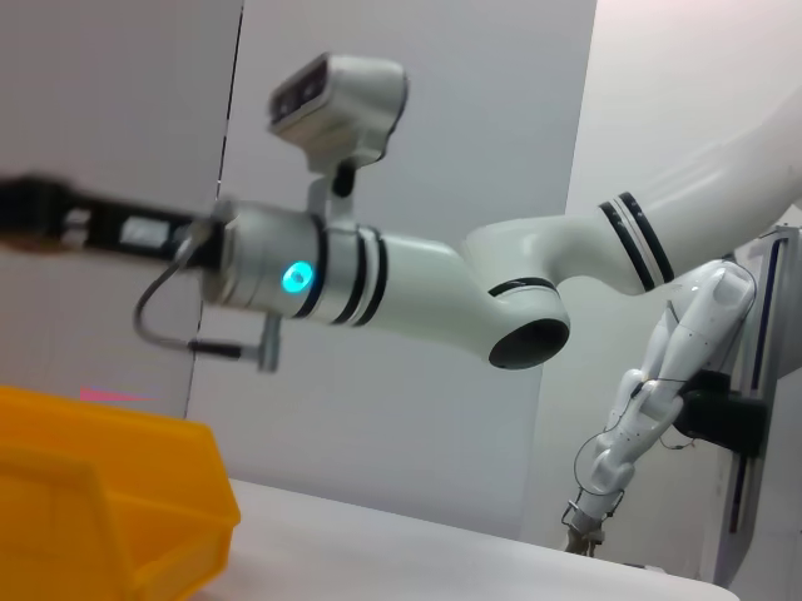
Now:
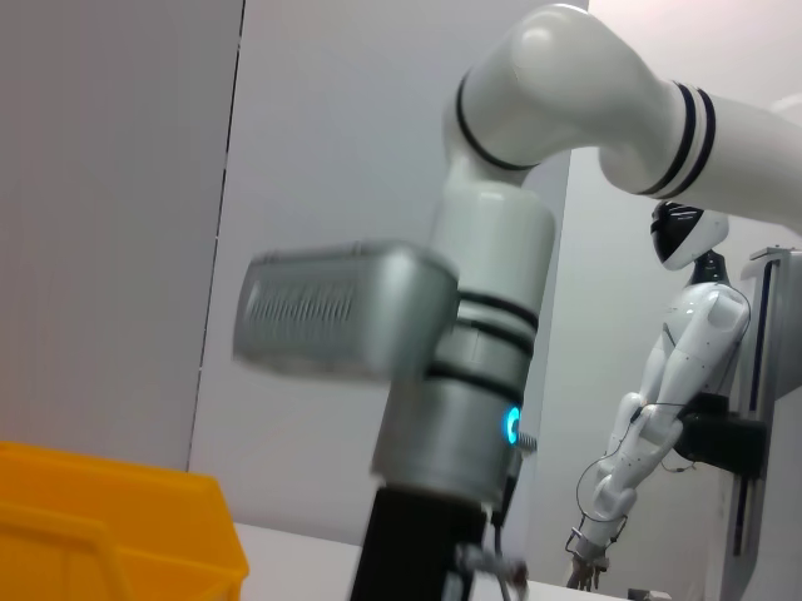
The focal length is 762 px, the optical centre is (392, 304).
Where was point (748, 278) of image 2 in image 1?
[756, 256]
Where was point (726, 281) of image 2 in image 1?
[733, 258]
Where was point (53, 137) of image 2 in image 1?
[50, 76]
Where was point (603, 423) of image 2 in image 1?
[603, 399]
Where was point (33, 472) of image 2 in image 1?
[25, 415]
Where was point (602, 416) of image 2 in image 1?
[602, 392]
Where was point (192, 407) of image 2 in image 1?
[190, 363]
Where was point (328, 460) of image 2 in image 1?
[325, 419]
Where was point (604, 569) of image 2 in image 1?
[599, 542]
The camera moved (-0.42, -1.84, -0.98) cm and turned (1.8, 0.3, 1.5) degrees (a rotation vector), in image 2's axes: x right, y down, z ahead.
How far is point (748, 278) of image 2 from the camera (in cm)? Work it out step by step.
Match in image 1: (756, 256)
Lens distortion: small
With the camera's turn undone = (756, 256) rotated by (-1.8, -0.3, -1.5) degrees = (749, 271)
Parallax in y = 271 - 278 = -7 px, too small to triangulate
Depth ≈ 200.9 cm
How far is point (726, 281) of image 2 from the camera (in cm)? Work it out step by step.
Match in image 1: (733, 258)
Lens distortion: small
With the camera's turn undone = (733, 258) rotated by (-1.8, -0.3, -1.5) degrees = (727, 273)
Parallax in y = 273 - 281 = -8 px, too small to triangulate
Depth ≈ 197.0 cm
